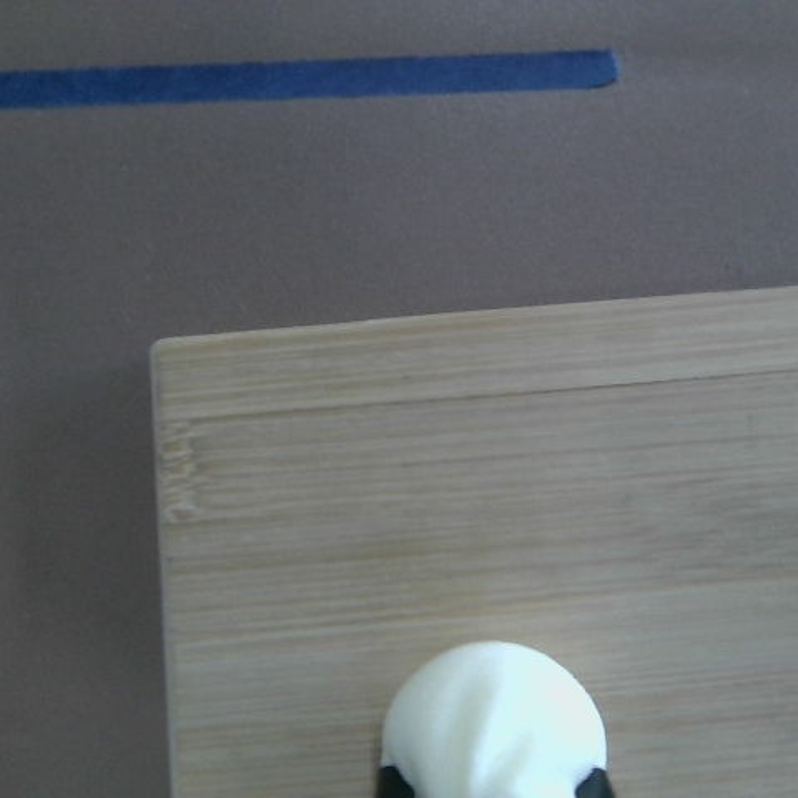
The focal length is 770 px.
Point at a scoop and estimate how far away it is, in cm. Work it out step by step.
Pixel: (489, 722)
Opposite edges: (386, 719), (600, 719)
Apparent span = 600 - 386 = 214 px
Physical span ≈ 4.3 cm
Depth = focal length · physical span / apparent span = 770 · 4.3 / 214 = 15.5 cm
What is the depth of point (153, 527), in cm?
18.7
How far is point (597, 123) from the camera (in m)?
0.198
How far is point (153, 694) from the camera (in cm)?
18.4
